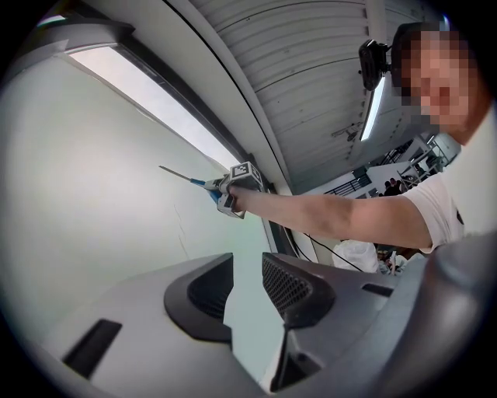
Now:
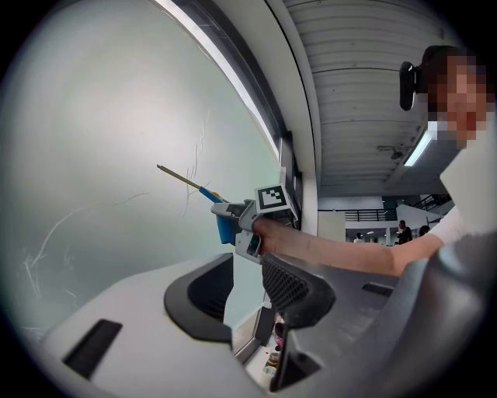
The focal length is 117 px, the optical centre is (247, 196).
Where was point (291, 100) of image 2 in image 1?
[243, 126]
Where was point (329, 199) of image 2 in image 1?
[305, 193]
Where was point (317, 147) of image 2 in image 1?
[278, 157]
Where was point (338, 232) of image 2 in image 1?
hidden
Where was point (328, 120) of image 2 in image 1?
[280, 130]
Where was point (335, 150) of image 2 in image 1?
[295, 152]
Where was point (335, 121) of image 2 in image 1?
[287, 128]
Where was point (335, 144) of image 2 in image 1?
[294, 148]
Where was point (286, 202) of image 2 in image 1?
moved
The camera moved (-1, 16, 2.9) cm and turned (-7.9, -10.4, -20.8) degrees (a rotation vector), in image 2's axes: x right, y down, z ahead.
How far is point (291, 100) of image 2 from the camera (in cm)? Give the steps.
Same point in image 1: (243, 126)
Lens distortion: too large to triangulate
Depth ≈ 93.5 cm
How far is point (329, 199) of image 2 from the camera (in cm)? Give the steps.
Same point in image 1: (305, 193)
Lens distortion: too large to triangulate
Depth ≈ 289.7 cm
